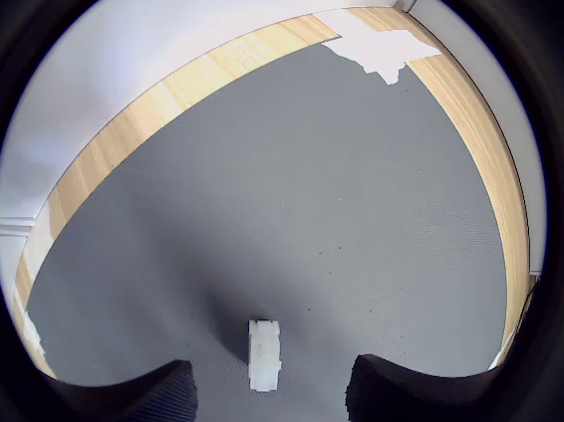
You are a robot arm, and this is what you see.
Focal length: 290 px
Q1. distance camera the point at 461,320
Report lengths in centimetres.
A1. Roughly 11.8 centimetres.

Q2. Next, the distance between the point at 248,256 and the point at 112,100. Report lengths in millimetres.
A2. Approximately 102 millimetres.

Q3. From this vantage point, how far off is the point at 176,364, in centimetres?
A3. Roughly 6.7 centimetres.

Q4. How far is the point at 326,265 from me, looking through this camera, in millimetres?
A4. Roughly 114 millimetres.

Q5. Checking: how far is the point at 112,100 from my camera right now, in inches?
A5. Approximately 3.9 inches.

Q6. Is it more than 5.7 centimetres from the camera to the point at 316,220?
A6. yes

